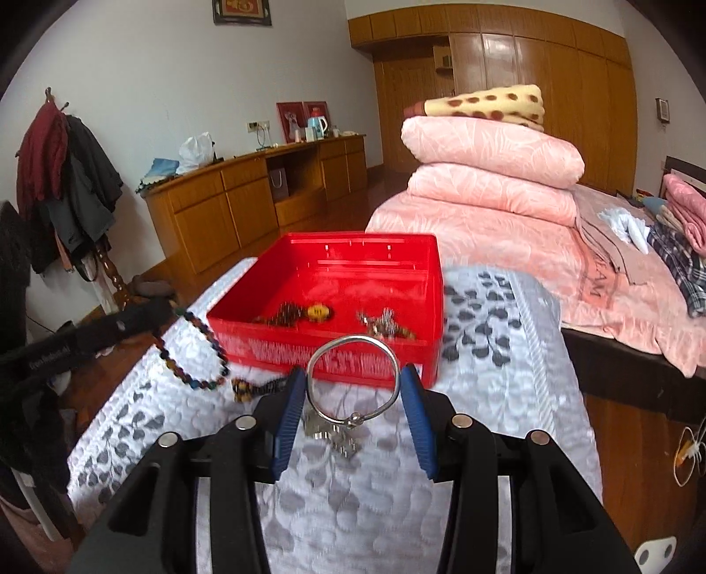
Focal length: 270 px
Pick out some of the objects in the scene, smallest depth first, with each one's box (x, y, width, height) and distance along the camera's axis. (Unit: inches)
- red plastic box: [208, 232, 235, 156], 17.4 in
- pink rolled quilt: [402, 117, 183, 72], 25.7 in
- pink rolled quilt: [408, 163, 169, 64], 32.2 in
- white plastic bag: [176, 132, 38, 43], 51.3 in
- wooden cabinet: [175, 194, 65, 80], 57.5 in
- wooden cabinet: [227, 177, 51, 69], 66.8 in
- wooden cabinet: [322, 155, 27, 46], 92.3 in
- wooden cabinet: [346, 151, 22, 42], 104.2 in

